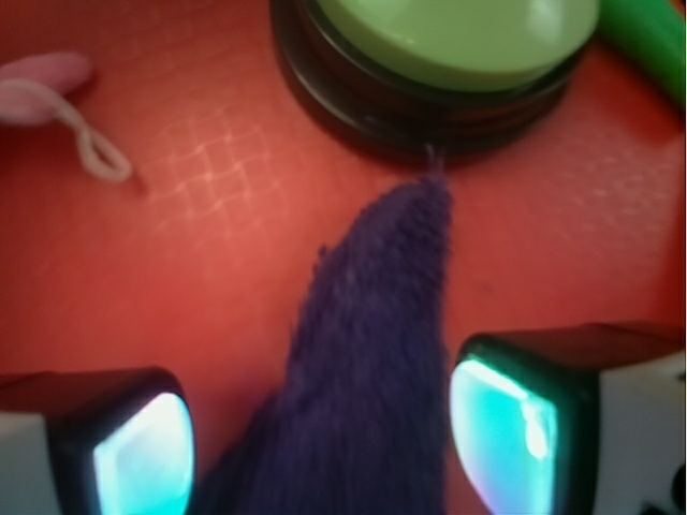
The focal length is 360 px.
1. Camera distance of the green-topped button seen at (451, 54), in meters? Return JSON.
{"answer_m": 0.067}
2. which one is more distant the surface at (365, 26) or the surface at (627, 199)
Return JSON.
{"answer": "surface at (627, 199)"}
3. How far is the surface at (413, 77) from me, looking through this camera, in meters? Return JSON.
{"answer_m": 0.074}
